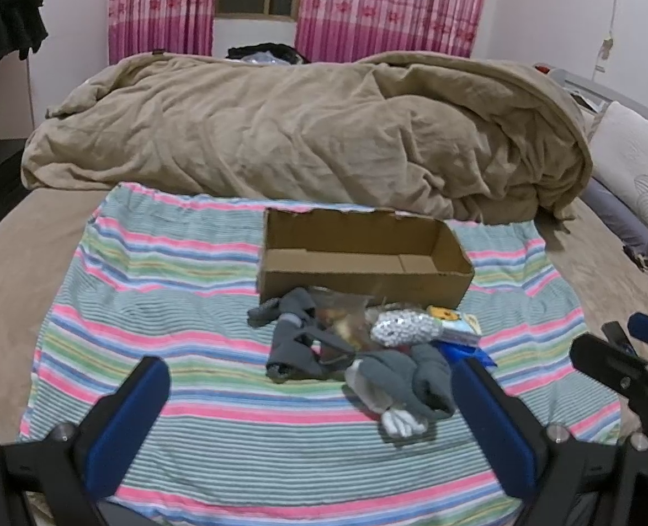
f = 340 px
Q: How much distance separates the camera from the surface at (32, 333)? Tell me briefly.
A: From the lens, the surface at (32, 333) is about 299 millimeters away.
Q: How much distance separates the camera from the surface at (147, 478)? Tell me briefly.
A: From the lens, the surface at (147, 478) is about 217 millimeters away.
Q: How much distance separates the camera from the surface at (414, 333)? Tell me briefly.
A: From the lens, the surface at (414, 333) is about 328 millimeters away.
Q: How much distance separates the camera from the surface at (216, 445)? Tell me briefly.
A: From the lens, the surface at (216, 445) is about 251 millimeters away.
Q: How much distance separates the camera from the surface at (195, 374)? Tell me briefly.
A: From the lens, the surface at (195, 374) is about 297 millimeters away.
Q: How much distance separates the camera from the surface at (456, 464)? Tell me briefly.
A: From the lens, the surface at (456, 464) is about 281 millimeters away.
